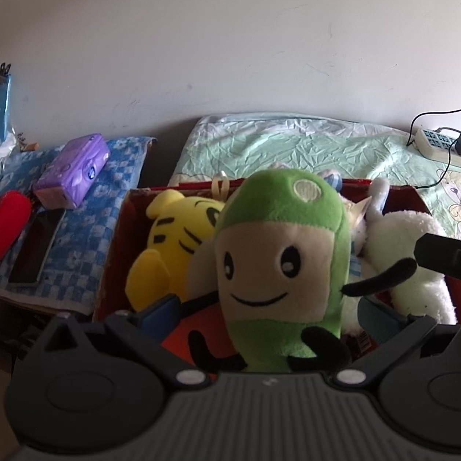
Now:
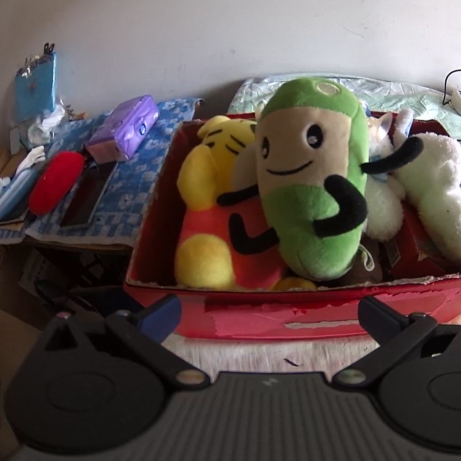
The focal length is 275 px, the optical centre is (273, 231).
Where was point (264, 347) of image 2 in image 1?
hidden
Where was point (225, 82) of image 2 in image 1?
[179, 119]
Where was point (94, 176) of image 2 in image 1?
[43, 223]
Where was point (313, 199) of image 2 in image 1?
[287, 336]
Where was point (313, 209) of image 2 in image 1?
[287, 346]
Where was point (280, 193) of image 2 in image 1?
[248, 325]
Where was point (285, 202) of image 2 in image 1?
[254, 336]
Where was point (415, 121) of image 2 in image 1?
[390, 191]
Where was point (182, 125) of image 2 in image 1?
[129, 192]
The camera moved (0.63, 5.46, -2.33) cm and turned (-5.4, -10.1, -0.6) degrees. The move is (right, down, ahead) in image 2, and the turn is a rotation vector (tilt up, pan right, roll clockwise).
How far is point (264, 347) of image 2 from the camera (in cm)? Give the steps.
Match in image 1: hidden, so can't triangulate
Depth by eye: about 25.2 cm
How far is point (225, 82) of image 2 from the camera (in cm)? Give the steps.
Match in image 1: (179, 119)
Lens distortion: too large to triangulate
Depth by eye: about 61.9 cm
